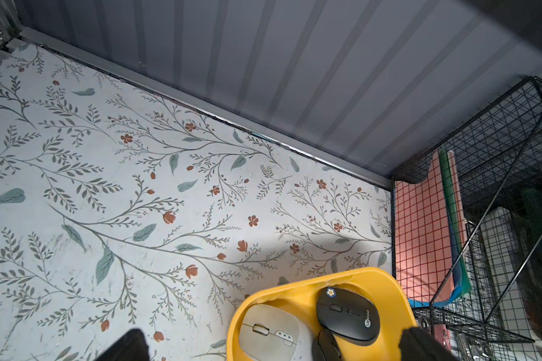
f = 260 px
Approach-axis distance from fingertips to the grey mouse located at x=271, y=340, please. Round it.
Answer:
13 cm ahead.
